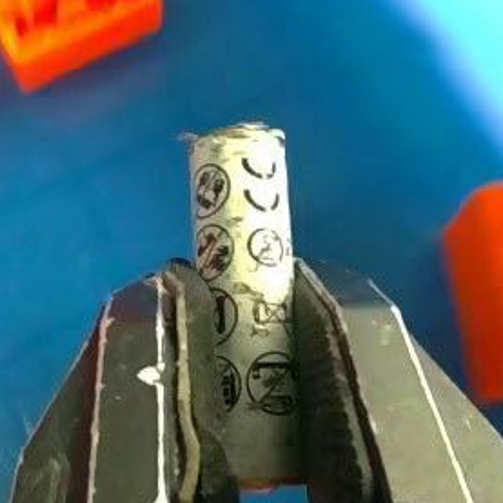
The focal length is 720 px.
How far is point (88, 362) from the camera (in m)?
0.072
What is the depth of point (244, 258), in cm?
9.1
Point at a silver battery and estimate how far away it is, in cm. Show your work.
Position in the image: (244, 246)
Edges: (236, 126), (256, 485)
Apparent size = sqrt((256 - 236)^2 + (485 - 126)^2) = 360 px
Physical size: about 4.5 cm
Depth = focal length * physical size / apparent size = 720 * 4.5 / 360 = 9.0 cm
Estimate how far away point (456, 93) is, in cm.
14.3
